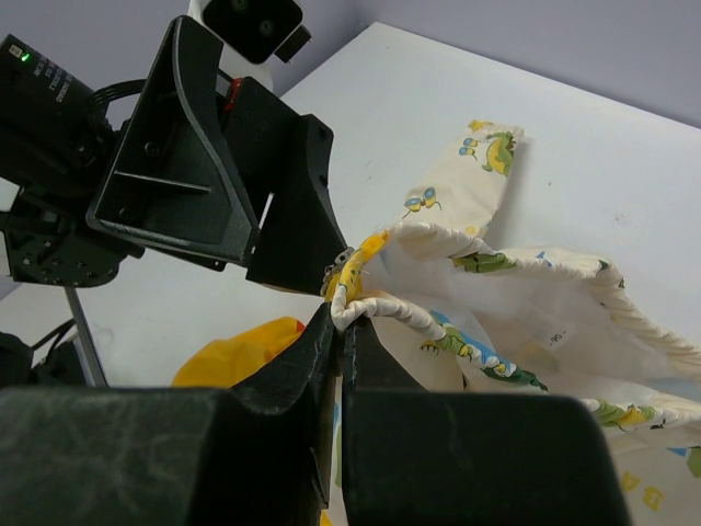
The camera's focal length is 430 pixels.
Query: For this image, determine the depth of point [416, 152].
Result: ~57.9 cm
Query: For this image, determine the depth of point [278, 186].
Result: ~22.4 cm
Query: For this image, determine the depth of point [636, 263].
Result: ~39.9 cm
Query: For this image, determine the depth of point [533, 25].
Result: ~52.9 cm
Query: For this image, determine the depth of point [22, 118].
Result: ~18.8 cm
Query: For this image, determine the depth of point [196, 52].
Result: ~17.9 cm
